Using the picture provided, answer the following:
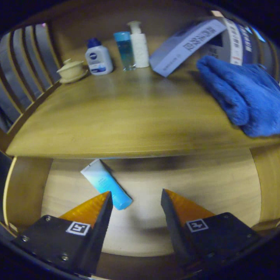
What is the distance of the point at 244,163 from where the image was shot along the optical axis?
7.93 inches

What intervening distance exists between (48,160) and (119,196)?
0.20m

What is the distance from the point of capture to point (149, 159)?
0.24 meters

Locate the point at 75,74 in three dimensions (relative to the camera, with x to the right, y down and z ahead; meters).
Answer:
(-0.170, -0.205, 0.264)

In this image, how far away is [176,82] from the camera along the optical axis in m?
0.21

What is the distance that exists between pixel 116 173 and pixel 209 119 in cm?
18.6

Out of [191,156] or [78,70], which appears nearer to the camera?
[191,156]

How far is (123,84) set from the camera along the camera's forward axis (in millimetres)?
225

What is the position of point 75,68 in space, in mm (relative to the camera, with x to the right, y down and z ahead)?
(-169, -219, 251)

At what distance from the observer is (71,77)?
0.27m

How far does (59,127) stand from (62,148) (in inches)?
1.90

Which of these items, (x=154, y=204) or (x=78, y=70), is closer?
(x=154, y=204)

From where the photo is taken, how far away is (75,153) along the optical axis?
122 mm

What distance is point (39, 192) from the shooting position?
0.19 m

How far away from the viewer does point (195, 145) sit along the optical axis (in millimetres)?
117

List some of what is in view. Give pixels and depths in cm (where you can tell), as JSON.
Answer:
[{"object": "drawer", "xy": [267, 186]}, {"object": "countertop", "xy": [125, 116], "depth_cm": 15.4}, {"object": "tube", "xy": [106, 183], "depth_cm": 18.6}, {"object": "blue towel", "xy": [250, 97]}]

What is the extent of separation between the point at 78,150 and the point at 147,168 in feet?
0.45

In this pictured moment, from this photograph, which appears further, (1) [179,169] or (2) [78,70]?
(2) [78,70]
